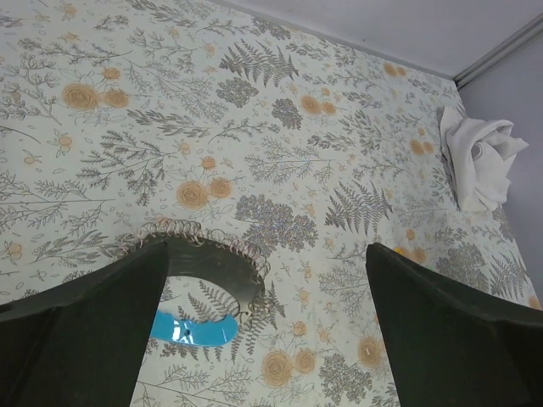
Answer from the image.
Operator: Tell me how far into the scene pixel (x=467, y=76) sits, measured from the camera.
Robot: Around 89.2 cm
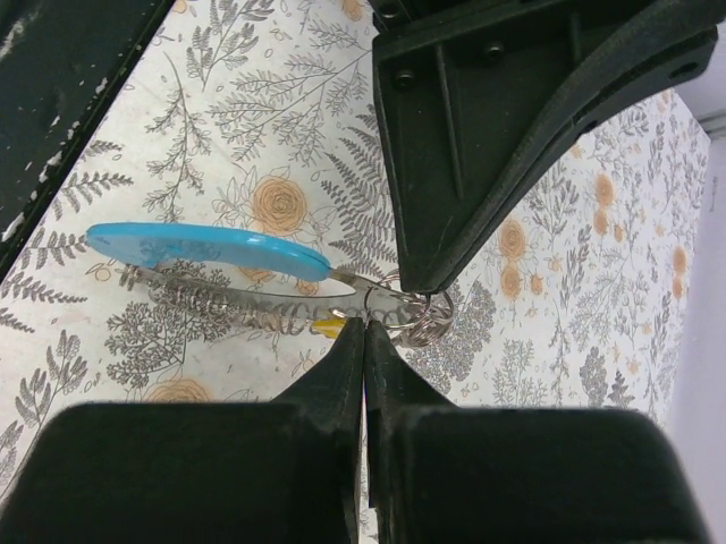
Operator: Tell me how far into the scene pixel (x=237, y=67) sits, measured from the camera.
Robot: Around 29.2 cm
